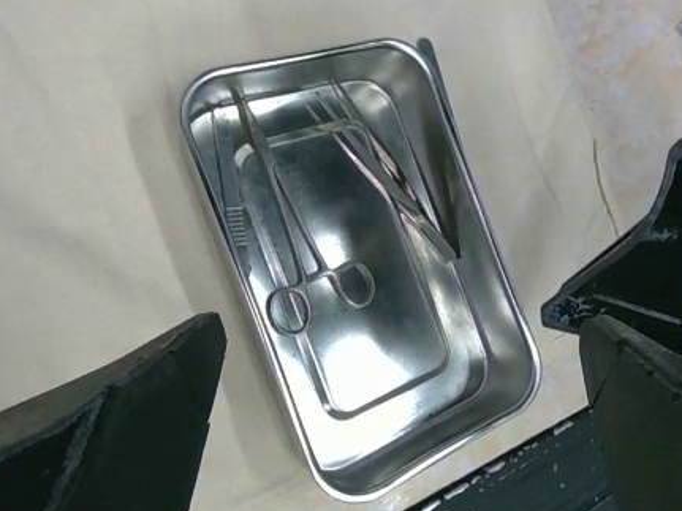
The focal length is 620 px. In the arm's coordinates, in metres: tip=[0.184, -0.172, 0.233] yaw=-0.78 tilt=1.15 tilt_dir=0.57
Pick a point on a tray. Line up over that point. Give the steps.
Tray: at (388, 382)
Spot straight below the gripper: (229, 367)
Gap right in the picture ≈ 0.098 m
Gap up in the picture ≈ -0.006 m
Picture right, in the arm's axes = (cos(yaw), sin(yaw)) = (cos(-0.78), sin(-0.78)) = (0.711, -0.703)
Picture up, in the arm's axes = (-sin(yaw), cos(yaw)) = (0.703, 0.711)
Move = gap right × picture right + gap up × picture up = 0.098 × (0.711, -0.703) + (-0.006) × (0.703, 0.711) = (0.065, -0.073) m
Target = tip + move = (0.184, -0.172) + (0.065, -0.073) = (0.249, -0.245) m
Length of the move = √(0.065² + (-0.073)²) = 0.098 m
Lined up before moving (within 0.02 m)? 0.098 ≥ 0.02, so no
